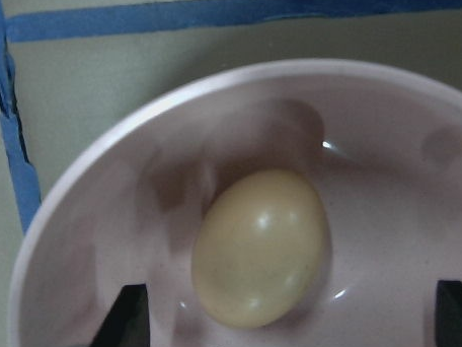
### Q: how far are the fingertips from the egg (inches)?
1.0

